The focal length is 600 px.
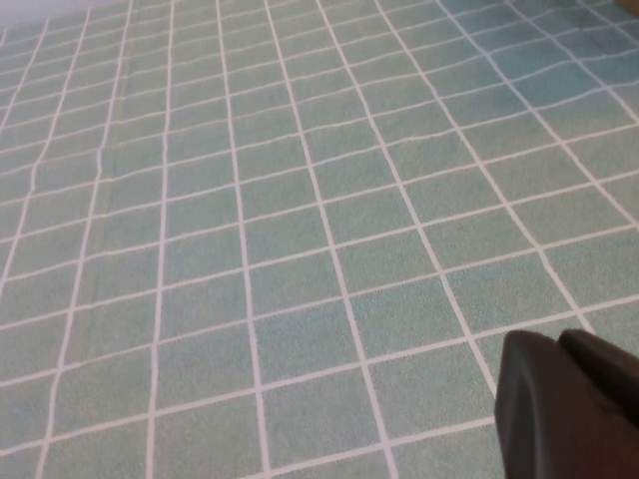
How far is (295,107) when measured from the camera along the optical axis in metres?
0.44

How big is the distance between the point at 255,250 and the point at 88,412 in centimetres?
11.6

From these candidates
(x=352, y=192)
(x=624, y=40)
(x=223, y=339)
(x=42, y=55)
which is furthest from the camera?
(x=42, y=55)

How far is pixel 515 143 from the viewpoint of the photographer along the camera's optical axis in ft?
1.17

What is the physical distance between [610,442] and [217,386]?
0.22 metres

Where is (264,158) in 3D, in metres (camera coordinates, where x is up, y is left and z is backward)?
(0.060, 0.034, -0.398)

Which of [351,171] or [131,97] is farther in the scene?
[131,97]

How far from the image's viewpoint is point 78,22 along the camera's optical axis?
0.66 metres

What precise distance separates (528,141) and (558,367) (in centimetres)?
29.0

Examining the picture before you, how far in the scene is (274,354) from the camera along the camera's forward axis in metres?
0.28

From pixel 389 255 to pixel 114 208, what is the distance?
18.7 centimetres

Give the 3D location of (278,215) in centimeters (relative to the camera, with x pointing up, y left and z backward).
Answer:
(1.9, 2.2, -35.2)

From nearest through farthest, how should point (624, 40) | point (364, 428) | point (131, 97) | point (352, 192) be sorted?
point (364, 428) → point (352, 192) → point (624, 40) → point (131, 97)

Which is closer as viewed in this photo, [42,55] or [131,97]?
[131,97]

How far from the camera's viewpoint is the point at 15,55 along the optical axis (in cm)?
62.3

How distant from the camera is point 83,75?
552 mm

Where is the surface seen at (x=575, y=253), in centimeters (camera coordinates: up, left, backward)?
(-0.3, -12.3, -28.7)

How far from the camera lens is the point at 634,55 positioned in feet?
1.31

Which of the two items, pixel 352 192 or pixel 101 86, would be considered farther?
pixel 101 86

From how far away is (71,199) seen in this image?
0.40 meters

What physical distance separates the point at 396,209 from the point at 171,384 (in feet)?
0.50

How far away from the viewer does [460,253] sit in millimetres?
301

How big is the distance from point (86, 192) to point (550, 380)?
0.37 meters
